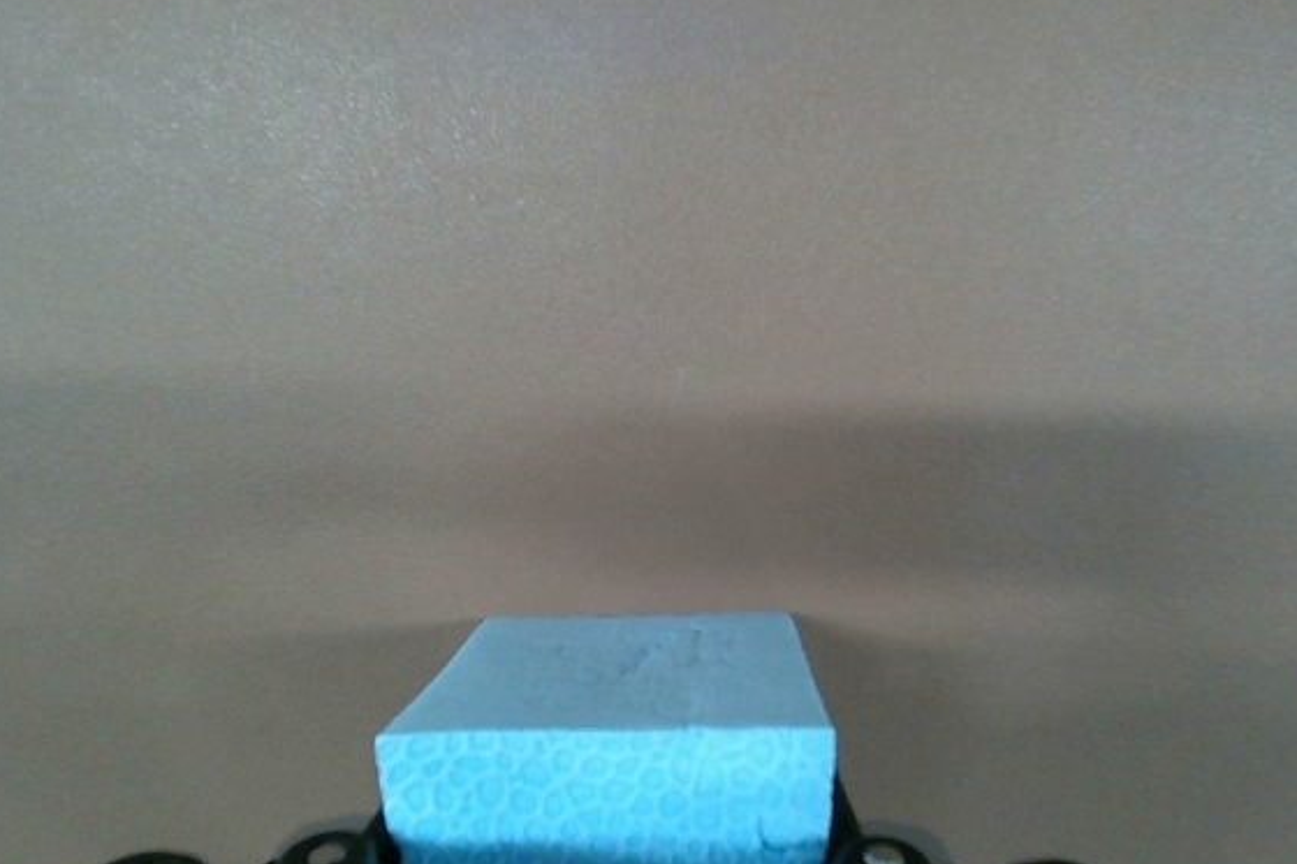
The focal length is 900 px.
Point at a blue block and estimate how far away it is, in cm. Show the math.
Pixel: (610, 786)
Edges: (385, 807), (830, 807)
Size in the image = 830 − 385 = 445 px
Physical size ≈ 6.0 cm
Distance from the camera = focal length × physical size / size in the image = 900 × 6.0 / 445 = 12.1 cm
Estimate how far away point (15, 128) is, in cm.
15.9
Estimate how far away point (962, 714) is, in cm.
17.7
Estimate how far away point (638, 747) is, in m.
0.121
